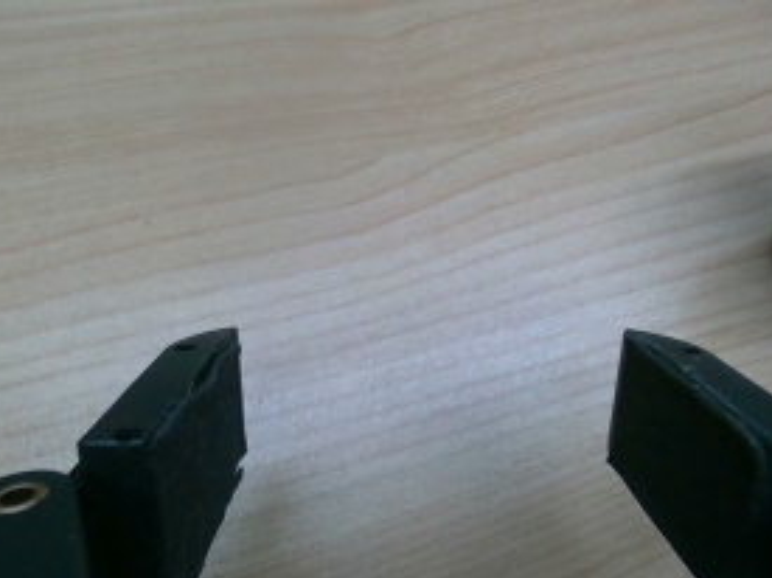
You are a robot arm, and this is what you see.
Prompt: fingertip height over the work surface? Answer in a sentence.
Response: The drop is 1.5 centimeters.

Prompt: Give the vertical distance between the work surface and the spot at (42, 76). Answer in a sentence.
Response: Its height is 0.0 centimeters.

